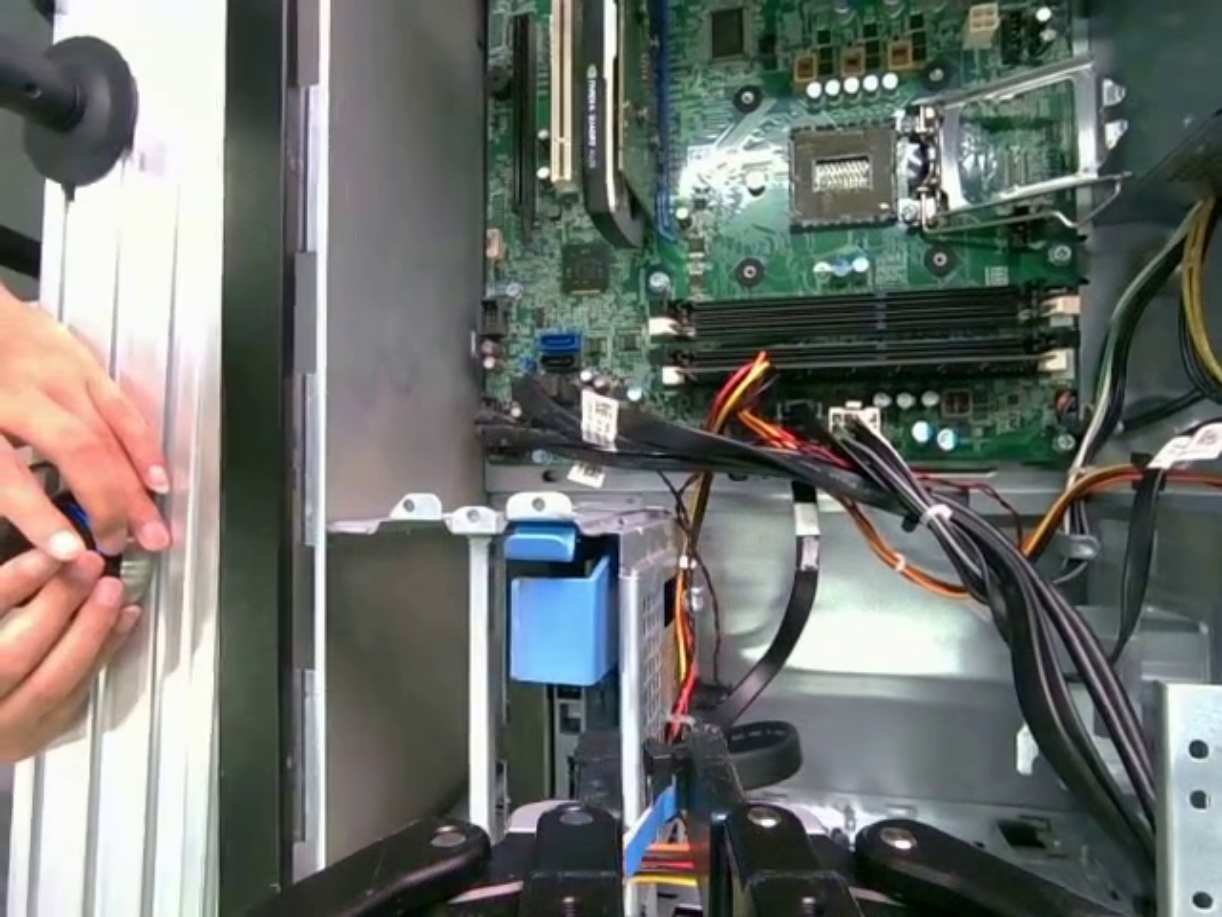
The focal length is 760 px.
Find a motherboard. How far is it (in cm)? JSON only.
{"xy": [732, 180], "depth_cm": 32.0}
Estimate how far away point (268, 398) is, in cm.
19.2
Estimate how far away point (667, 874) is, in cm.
18.8
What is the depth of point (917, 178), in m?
0.300
